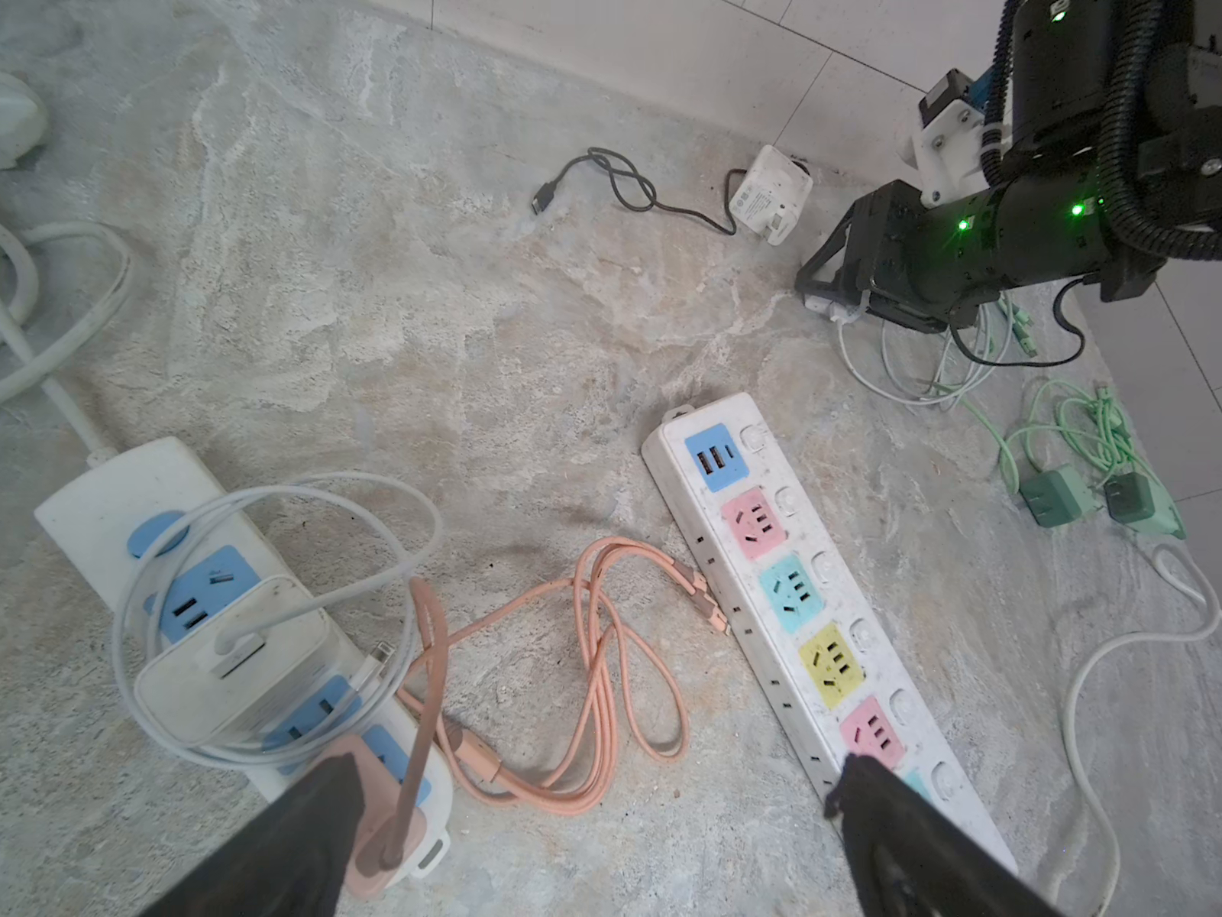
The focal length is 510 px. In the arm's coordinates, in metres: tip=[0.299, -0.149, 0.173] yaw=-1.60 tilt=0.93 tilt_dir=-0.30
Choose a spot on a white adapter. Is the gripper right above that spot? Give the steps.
White adapter: pixel (769, 199)
Going straight down, the gripper lands at: (473, 754)
Gap right in the picture: about 0.198 m
Gap up in the picture: about 0.378 m
Picture right, in the arm's axes = (cos(yaw), sin(yaw)) = (cos(-1.60), sin(-1.60)) = (-0.029, -1.000)
Picture up, in the arm's axes = (-sin(yaw), cos(yaw)) = (1.000, -0.029)
Move = gap right * picture right + gap up * picture up = 0.198 * (-0.029, -1.000) + 0.378 * (1.000, -0.029) = (0.372, -0.209) m
Target = tip + move = (0.299, -0.149) + (0.372, -0.209) = (0.671, -0.358) m
Length of the move = sqrt(0.372^2 + (-0.209)^2) = 0.427 m
Lined up (within 0.02 m)? 0.427 >= 0.02, so no
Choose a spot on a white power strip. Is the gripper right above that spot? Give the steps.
White power strip: pixel (845, 698)
Going straight down, the gripper lands at: (473, 754)
Gap right in the picture: about 0.199 m
Gap up in the picture: about 0.023 m
Picture right, in the arm's axes = (cos(yaw), sin(yaw)) = (cos(-1.60), sin(-1.60)) = (-0.029, -1.000)
Picture up, in the arm's axes = (-sin(yaw), cos(yaw)) = (1.000, -0.029)
Move = gap right * picture right + gap up * picture up = 0.199 * (-0.029, -1.000) + 0.023 * (1.000, -0.029) = (0.017, -0.200) m
Target = tip + move = (0.299, -0.149) + (0.017, -0.200) = (0.316, -0.349) m
Length of the move = sqrt(0.017^2 + (-0.200)^2) = 0.201 m
Lined up (within 0.02 m)? 0.201 >= 0.02, so no
